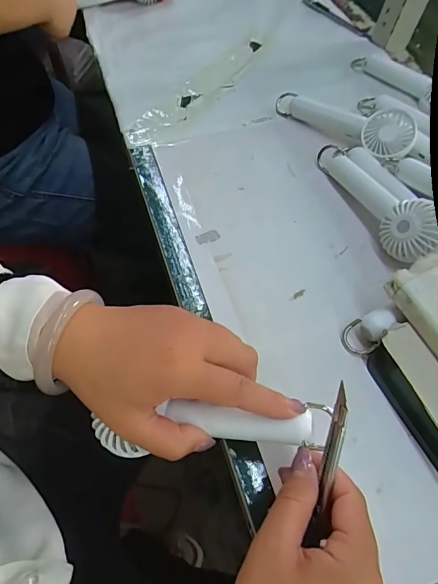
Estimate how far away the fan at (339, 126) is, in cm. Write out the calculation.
Edges: (276, 112), (417, 134)
Actual size ≈ 16.9 cm
Apparent size = √((417 - 276)² + (134 - 112)²) = 143 px
Focal length ≈ 390 px
Distance from the camera = focal length × actual size / apparent size = 390 × 16.9 / 143 = 46.1 cm
